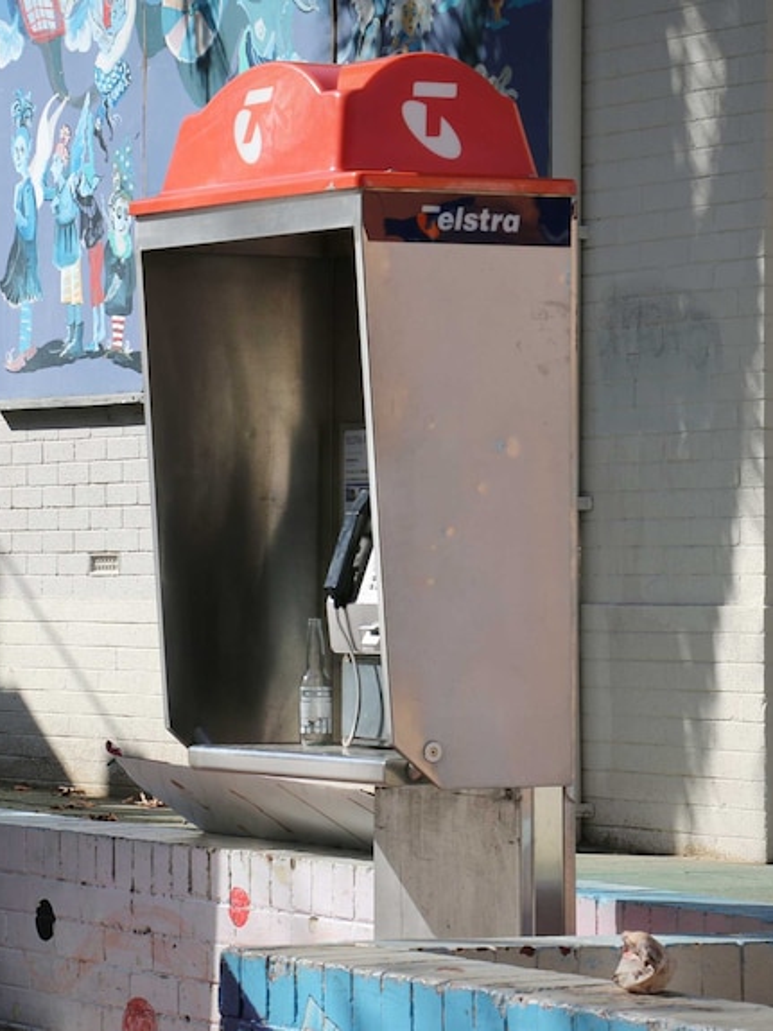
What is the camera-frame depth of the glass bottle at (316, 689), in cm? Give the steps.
Opposite edges: (316, 617), (316, 745)
Actual size across the view ≈ 31.2 cm
Size in pixels = 745 − 617 = 128 px
Focal length ≈ 3950 px
Distance = focal length × actual size / size in pixels = 3950 × 31.2 / 128 = 962.8 cm
